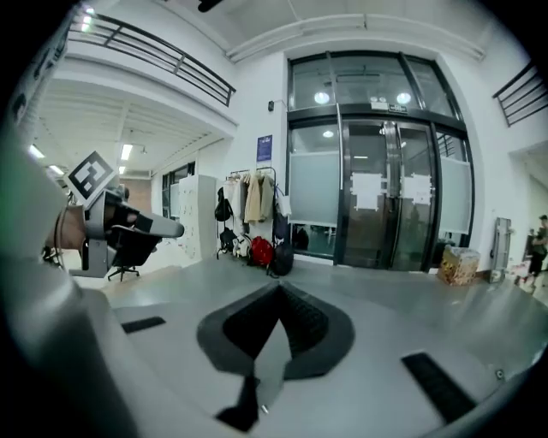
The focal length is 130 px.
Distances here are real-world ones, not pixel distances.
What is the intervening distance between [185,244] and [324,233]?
3140 mm

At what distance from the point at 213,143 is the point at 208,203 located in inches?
59.35

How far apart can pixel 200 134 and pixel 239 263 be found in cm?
314.7

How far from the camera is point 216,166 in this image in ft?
8.888

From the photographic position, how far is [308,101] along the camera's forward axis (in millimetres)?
2035

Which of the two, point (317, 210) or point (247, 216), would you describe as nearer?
point (247, 216)

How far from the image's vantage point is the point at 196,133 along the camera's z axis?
2532 mm

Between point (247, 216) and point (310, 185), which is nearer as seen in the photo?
point (247, 216)

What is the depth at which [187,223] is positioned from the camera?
2.602 metres

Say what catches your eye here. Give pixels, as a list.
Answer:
- glass doors [377, 198]

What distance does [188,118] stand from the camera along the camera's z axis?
1576 millimetres

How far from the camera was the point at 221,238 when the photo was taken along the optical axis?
7.156 ft

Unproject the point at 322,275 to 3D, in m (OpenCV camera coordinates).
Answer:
(0.664, 0.880, 1.795)

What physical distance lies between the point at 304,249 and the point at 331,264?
58.3cm

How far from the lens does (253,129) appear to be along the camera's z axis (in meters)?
2.209

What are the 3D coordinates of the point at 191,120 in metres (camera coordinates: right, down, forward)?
(-1.465, -1.631, 1.635)

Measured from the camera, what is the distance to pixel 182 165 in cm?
390.5
